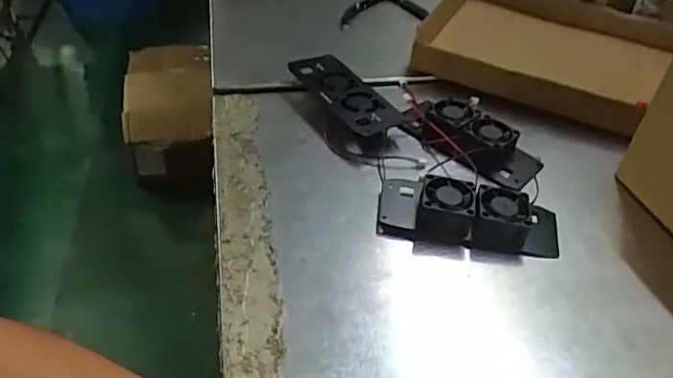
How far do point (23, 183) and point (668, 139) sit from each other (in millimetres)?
1837

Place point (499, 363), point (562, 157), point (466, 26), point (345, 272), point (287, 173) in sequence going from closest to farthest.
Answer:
point (499, 363)
point (345, 272)
point (287, 173)
point (562, 157)
point (466, 26)

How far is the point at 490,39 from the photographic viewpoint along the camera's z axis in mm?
706

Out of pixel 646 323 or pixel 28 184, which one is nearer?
pixel 646 323

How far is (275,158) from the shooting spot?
47.3 centimetres

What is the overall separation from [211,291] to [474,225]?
127.7cm

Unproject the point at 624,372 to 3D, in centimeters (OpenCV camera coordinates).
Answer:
(17.8, 11.4, 32.2)

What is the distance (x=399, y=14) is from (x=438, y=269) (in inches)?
16.73

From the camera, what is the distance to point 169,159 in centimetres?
157.4

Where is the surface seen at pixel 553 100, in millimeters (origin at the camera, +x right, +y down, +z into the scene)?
(216, -88, 526)

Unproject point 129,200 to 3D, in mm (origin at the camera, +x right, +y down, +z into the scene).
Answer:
(-639, 37, 1687)

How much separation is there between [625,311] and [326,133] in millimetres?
287

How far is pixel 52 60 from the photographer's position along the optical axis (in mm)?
2116

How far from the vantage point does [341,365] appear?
320mm

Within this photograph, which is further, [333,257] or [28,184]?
[28,184]

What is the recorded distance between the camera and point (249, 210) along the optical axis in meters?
0.422

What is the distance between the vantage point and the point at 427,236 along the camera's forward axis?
0.402m

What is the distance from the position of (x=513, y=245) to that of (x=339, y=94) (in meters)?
0.219

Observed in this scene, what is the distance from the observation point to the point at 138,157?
5.397 ft

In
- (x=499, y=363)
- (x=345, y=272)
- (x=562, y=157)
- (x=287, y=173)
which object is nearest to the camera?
(x=499, y=363)

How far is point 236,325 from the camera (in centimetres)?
34.1

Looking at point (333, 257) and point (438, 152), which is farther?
point (438, 152)

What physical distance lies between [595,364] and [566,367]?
1.9 centimetres
